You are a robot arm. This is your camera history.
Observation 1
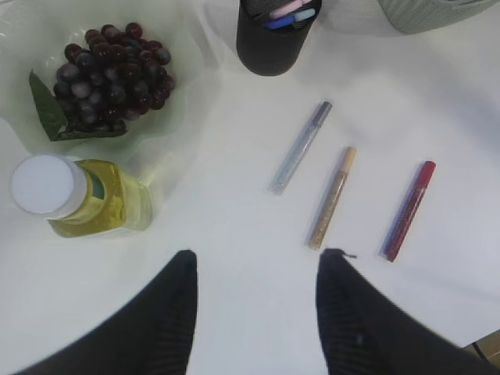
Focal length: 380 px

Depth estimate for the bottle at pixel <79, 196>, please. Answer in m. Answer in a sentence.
Its depth is about 0.246 m.
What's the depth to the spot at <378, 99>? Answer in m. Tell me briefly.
Roughly 0.484 m from the viewpoint.
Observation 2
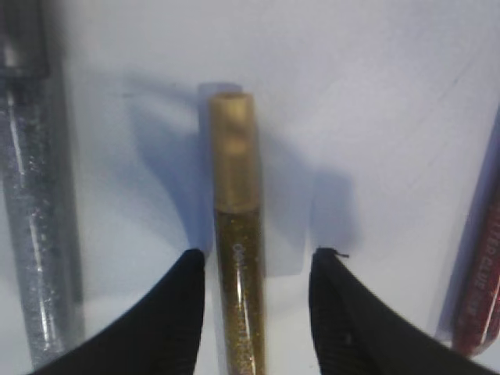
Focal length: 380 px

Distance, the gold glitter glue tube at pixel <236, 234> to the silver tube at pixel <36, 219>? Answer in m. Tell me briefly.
Estimated: 0.055 m.
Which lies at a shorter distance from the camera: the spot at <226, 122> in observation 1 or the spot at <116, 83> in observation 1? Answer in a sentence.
The spot at <116, 83> in observation 1 is in front.
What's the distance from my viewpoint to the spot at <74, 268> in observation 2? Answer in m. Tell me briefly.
Depth: 0.122 m.
